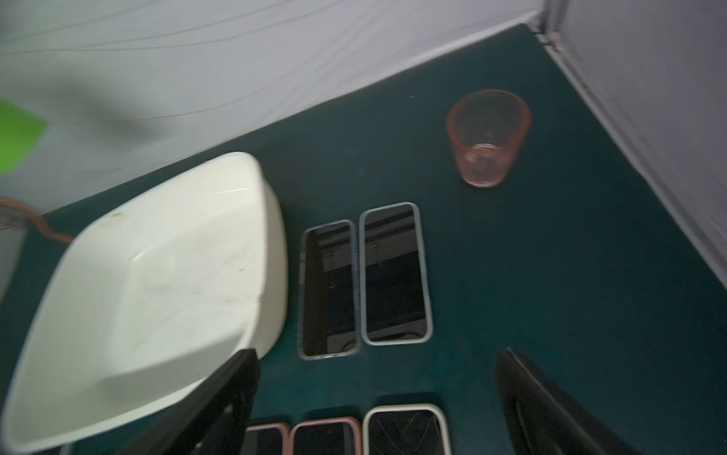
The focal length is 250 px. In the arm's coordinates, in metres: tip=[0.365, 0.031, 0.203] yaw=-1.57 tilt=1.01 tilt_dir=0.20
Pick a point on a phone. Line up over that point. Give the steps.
Phone: pixel (395, 292)
Going straight down, the gripper lands at: (429, 374)
Gap right in the image ≈ -0.028 m
Gap up in the image ≈ 0.074 m
Image right, in the arm's axes = (cos(yaw), sin(yaw)) = (cos(-1.57), sin(-1.57)) = (0.001, -1.000)
Image up, in the arm's axes = (-sin(yaw), cos(yaw)) = (1.000, 0.001)
Move = gap right × image right + gap up × image up = -0.028 × (0.001, -1.000) + 0.074 × (1.000, 0.001) = (0.074, 0.028) m
New position = tip + move = (0.365, 0.031) + (0.074, 0.028) = (0.439, 0.059) m
Length of the move = √(0.074² + 0.028²) = 0.079 m
Lined up already (within 0.02 m)? 0.079 ≥ 0.02, so no
